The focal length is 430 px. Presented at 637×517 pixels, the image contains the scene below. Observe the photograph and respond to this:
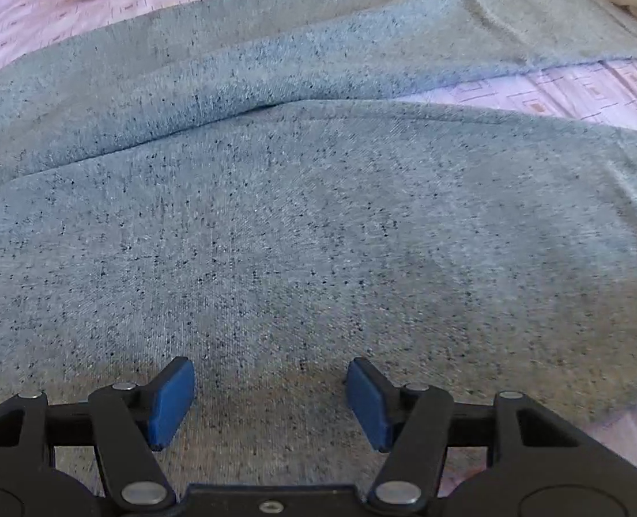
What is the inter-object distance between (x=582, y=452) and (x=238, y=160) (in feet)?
0.659

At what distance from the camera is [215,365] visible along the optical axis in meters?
0.161

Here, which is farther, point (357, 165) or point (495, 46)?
point (495, 46)

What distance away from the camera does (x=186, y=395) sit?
12.6 cm

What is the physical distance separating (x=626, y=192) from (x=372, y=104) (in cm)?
16.8

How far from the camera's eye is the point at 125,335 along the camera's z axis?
165 mm

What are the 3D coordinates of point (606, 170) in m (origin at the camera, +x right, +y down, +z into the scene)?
(0.184, -0.055, 0.224)

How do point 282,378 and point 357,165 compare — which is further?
point 357,165

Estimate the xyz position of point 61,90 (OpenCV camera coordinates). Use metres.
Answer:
(-0.191, -0.130, 0.265)

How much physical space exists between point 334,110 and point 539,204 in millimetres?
125

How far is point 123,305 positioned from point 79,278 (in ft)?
0.096

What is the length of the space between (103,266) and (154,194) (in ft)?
0.158

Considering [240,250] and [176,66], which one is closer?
[240,250]

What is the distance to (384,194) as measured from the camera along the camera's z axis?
0.210 m

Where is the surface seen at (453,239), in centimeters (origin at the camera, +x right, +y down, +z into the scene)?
(6.4, -0.9, 19.5)

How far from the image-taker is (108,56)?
0.287m

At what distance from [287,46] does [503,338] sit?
220mm

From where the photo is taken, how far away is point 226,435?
0.146 meters

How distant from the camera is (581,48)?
0.320 metres

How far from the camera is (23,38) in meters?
0.372

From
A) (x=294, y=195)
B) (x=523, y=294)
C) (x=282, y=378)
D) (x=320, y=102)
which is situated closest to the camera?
(x=282, y=378)

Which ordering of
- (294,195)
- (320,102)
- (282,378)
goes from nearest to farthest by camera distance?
(282,378), (294,195), (320,102)

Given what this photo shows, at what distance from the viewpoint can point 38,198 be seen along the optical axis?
0.204 m
